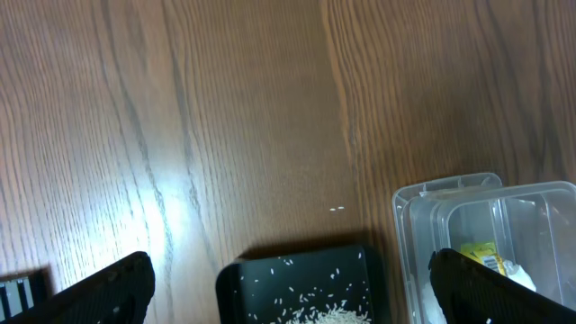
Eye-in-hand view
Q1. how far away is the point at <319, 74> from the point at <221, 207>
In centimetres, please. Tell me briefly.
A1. Roughly 20.5cm in a straight line.

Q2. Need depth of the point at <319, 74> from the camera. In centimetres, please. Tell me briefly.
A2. 36.6cm.

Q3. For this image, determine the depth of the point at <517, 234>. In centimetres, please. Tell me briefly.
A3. About 37.1cm.

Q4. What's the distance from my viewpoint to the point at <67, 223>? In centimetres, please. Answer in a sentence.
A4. The depth is 35.0cm.

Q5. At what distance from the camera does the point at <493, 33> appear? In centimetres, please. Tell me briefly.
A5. About 37.7cm from the camera.

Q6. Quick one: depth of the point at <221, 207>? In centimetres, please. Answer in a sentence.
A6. That's 35.9cm.

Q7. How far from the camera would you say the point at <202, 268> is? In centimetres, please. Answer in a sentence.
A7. It's about 35.7cm away.

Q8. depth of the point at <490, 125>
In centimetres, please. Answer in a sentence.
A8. I'd estimate 37.5cm.

